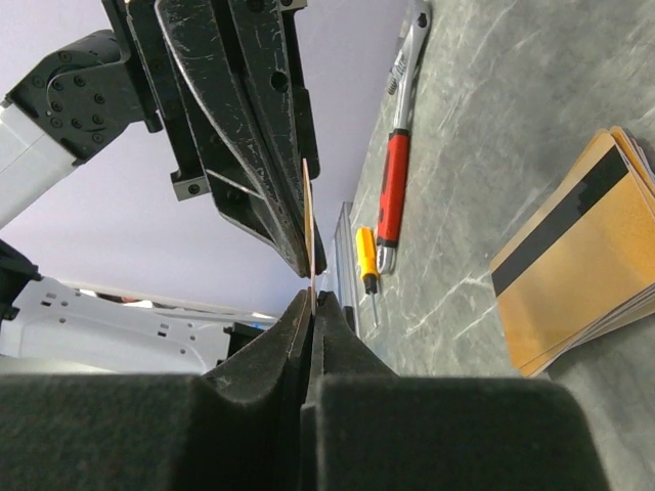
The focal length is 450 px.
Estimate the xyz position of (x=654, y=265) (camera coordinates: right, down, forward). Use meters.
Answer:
(0.094, 0.006, 0.125)

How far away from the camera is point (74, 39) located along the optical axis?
1.709 feet

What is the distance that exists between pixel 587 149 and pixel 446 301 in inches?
5.80

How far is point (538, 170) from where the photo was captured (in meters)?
0.205

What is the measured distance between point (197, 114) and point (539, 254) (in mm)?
162

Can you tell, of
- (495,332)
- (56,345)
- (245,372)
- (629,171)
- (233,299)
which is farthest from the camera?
(233,299)

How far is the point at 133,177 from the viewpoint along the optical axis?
0.654 meters

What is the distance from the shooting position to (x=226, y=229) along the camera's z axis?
720 millimetres

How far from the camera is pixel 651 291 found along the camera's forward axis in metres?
0.129

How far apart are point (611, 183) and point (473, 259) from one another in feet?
0.385

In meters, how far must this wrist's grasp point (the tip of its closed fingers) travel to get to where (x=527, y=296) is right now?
0.093

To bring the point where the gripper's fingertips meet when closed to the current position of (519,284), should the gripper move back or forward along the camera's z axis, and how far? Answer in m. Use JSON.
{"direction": "forward", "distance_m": 0.040}

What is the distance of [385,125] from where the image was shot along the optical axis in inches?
20.25

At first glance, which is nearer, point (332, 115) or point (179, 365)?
point (179, 365)

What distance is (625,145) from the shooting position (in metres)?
0.144

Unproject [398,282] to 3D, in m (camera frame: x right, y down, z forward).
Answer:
(0.063, 0.033, 0.390)

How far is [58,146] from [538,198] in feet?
0.950

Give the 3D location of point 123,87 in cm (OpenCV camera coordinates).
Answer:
(-12.1, -9.4, 26.3)

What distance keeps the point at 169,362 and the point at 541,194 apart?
0.366 meters

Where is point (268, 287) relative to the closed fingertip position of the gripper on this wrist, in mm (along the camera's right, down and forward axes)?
(-104, 59, 664)

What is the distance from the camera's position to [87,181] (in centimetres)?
65.9

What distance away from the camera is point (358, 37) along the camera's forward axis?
0.528 m

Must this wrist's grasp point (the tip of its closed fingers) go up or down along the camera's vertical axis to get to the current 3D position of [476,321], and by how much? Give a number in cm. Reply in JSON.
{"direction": "down", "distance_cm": 2.4}

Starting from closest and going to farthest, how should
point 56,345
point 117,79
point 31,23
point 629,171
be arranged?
point 629,171 < point 117,79 < point 56,345 < point 31,23

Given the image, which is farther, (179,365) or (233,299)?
(233,299)

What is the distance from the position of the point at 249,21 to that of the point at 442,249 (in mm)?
191
